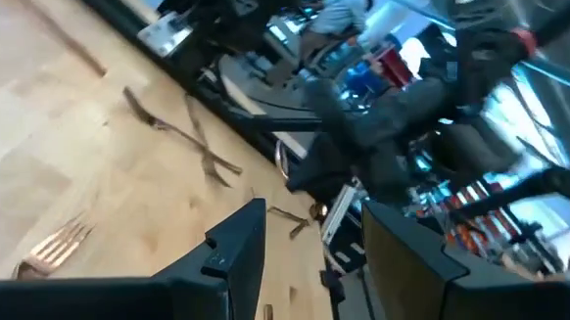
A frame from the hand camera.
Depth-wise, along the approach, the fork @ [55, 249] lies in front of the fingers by 10.1 cm.
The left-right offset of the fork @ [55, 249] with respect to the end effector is 18.2 cm to the left.
